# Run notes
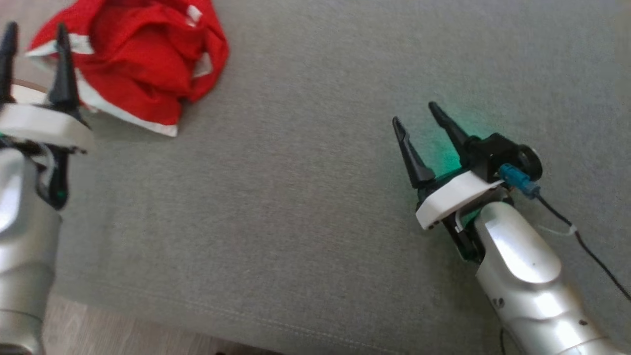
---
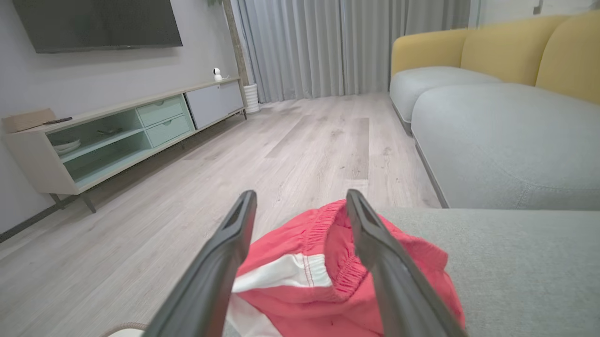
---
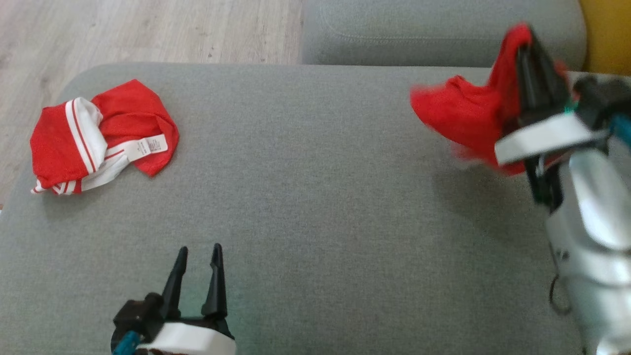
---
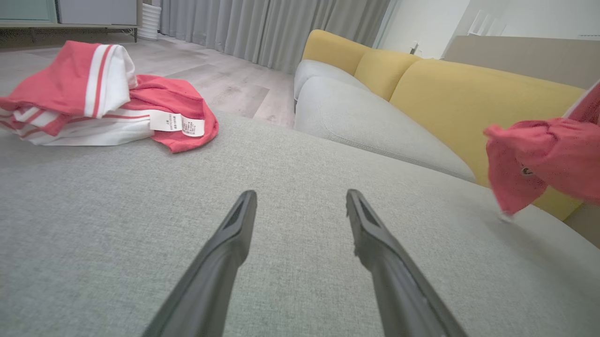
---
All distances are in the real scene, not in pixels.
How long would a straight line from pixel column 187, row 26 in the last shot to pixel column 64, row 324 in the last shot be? It's about 403.2 centimetres.
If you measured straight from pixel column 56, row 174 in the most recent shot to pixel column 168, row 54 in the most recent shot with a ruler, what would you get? They're about 262.5 centimetres apart.
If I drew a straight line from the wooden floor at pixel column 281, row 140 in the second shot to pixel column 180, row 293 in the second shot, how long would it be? I'd say 192.6 centimetres.
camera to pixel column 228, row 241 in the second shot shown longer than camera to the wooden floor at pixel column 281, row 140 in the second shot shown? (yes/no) no
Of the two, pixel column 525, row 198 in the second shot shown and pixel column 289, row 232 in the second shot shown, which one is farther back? I'd go with pixel column 525, row 198 in the second shot shown.
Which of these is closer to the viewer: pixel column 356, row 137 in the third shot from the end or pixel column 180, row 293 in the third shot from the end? Pixel column 180, row 293 in the third shot from the end, I think.
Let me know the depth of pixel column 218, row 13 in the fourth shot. The camera is 307.3 centimetres from pixel column 218, row 13 in the fourth shot.
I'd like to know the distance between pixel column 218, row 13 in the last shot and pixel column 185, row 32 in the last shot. ~55.6 centimetres
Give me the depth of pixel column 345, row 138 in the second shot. Pixel column 345, row 138 in the second shot sits about 177.7 centimetres away.
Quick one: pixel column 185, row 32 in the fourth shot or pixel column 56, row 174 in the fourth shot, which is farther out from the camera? Pixel column 185, row 32 in the fourth shot is further.
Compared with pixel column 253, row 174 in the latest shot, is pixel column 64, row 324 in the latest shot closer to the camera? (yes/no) yes
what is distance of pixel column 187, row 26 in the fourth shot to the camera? Approximately 314.3 centimetres.
